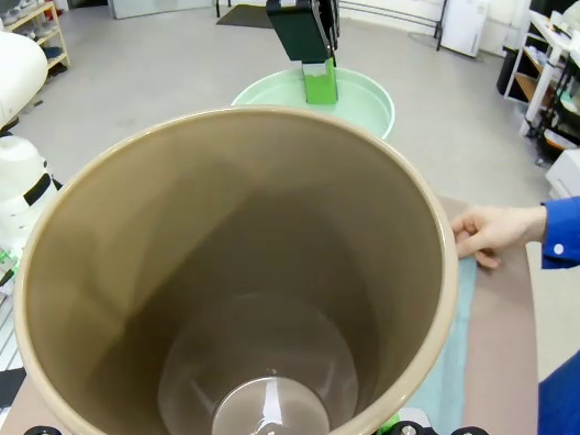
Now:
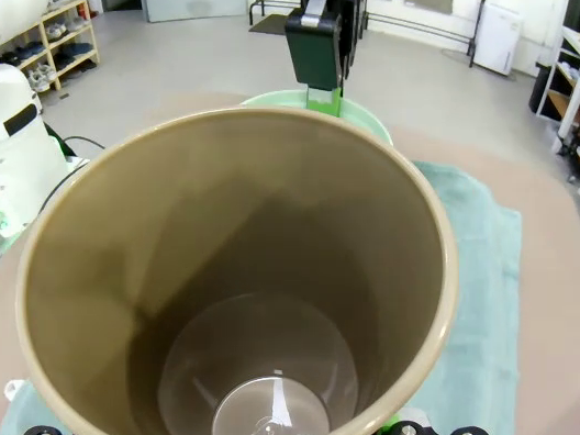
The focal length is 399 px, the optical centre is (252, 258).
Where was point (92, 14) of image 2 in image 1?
[59, 14]
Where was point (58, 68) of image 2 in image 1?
hidden
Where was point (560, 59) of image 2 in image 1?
[527, 44]
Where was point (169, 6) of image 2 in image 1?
[135, 1]
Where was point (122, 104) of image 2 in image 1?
[97, 110]
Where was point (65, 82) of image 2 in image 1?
hidden
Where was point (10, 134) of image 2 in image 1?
[30, 204]
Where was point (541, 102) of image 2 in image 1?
[508, 85]
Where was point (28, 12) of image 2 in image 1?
[31, 87]
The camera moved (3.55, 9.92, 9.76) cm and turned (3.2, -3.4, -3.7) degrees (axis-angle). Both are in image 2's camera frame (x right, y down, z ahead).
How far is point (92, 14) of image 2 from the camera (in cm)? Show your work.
Match in image 1: (59, 14)
Lens distortion: too large to triangulate
Depth ≈ 398.0 cm
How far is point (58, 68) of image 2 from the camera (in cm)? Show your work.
Match in image 1: hidden, so can't triangulate
Depth ≈ 256.6 cm
